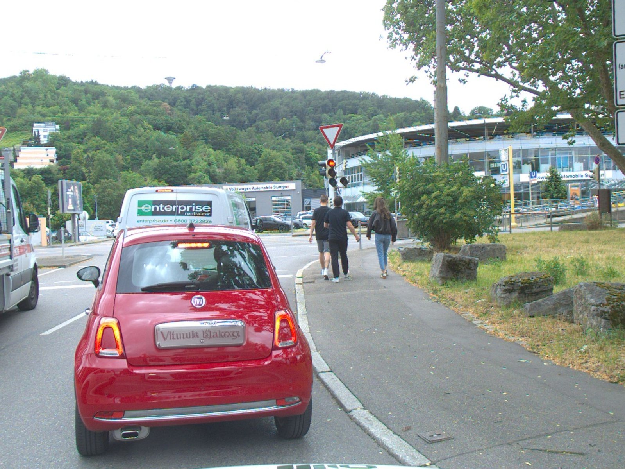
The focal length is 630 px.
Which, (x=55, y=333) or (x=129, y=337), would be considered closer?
(x=129, y=337)

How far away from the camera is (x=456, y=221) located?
58.6 ft

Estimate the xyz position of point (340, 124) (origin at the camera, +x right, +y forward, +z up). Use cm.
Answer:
(88, 1968, 328)

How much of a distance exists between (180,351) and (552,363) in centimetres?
390

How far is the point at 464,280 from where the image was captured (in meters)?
11.2

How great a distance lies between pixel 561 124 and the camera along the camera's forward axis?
20.3ft

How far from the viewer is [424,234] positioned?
1870cm

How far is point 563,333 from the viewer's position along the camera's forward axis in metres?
7.13

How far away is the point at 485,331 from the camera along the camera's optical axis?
785 cm

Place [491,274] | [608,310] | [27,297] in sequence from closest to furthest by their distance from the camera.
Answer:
[608,310]
[27,297]
[491,274]

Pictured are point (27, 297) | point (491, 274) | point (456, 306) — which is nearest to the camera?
point (456, 306)

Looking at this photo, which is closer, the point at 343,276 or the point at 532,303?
the point at 532,303

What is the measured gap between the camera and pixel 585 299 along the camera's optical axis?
24.3 feet

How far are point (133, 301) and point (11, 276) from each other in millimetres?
5348

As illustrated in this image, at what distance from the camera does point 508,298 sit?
907 cm

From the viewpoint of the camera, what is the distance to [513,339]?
7381mm

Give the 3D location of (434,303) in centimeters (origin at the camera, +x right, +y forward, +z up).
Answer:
(191, 992, -103)

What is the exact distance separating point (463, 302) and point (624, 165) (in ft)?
59.9

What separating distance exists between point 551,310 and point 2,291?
7390 millimetres

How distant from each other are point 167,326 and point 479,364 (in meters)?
3.42

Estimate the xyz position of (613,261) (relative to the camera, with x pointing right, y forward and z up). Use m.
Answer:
(6.37, 13.57, -0.54)

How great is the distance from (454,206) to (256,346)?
14.9 meters
